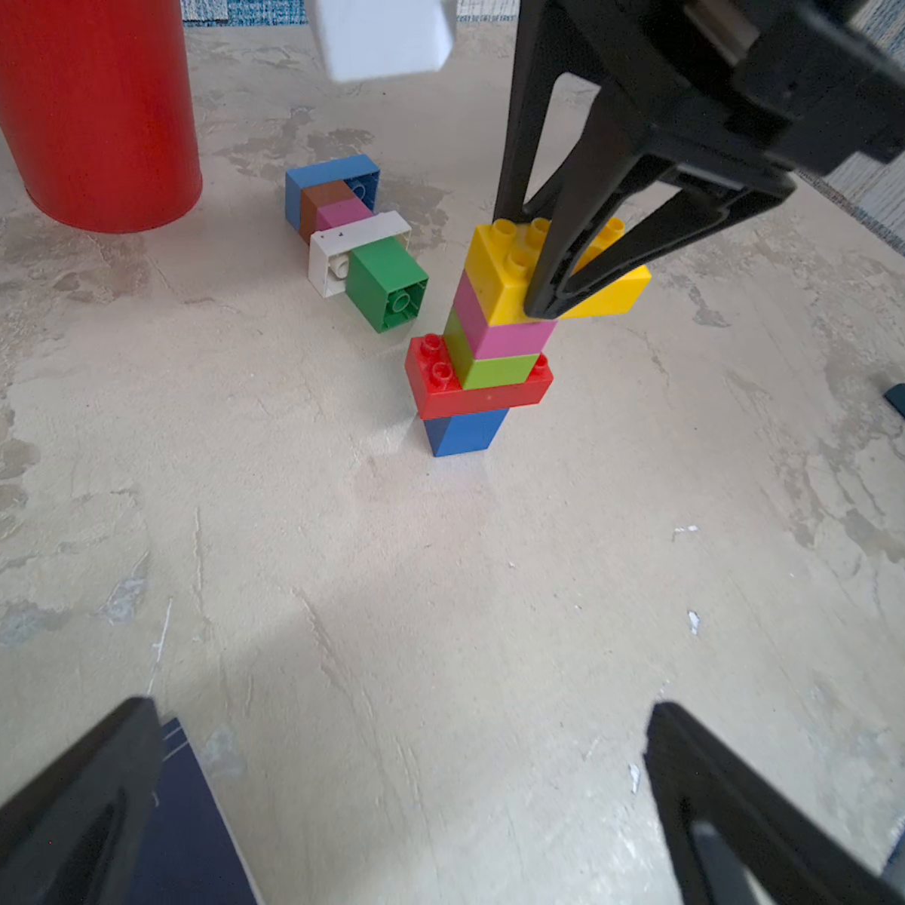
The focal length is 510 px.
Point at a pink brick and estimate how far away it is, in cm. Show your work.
Pixel: (510, 341)
Edge pixels: (453, 306), (539, 352)
Apparent span = √((539 - 453)² + (352 - 306)²) = 98 px
Actual span ≈ 3.9 cm
Depth = focal length · actual span / apparent span = 510 · 3.9 / 98 = 20.3 cm
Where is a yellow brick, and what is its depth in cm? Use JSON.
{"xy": [504, 250], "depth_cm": 18.4}
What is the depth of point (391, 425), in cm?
27.5
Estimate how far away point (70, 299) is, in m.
0.276
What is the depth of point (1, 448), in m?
0.228
